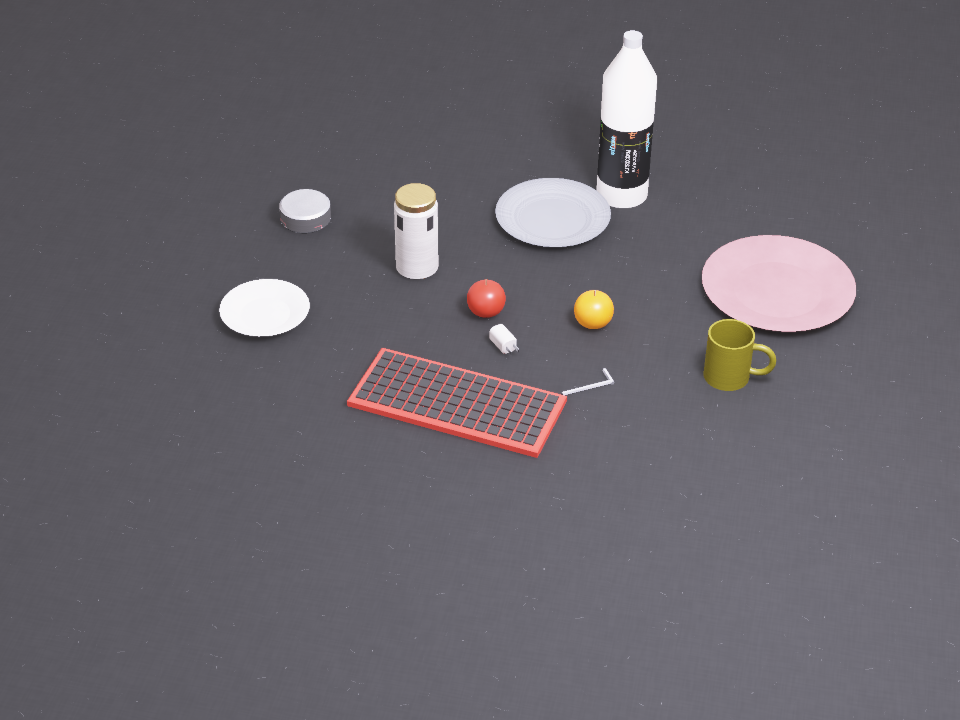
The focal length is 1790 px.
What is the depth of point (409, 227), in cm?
282.6
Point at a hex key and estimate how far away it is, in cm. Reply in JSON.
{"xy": [591, 386], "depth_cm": 270.2}
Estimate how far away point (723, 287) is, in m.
2.874
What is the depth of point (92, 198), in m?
3.062
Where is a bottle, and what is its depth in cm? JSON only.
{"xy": [626, 125], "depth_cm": 293.8}
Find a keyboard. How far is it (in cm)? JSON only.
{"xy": [458, 402], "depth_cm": 265.7}
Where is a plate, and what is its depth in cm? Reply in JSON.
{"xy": [264, 307], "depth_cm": 284.0}
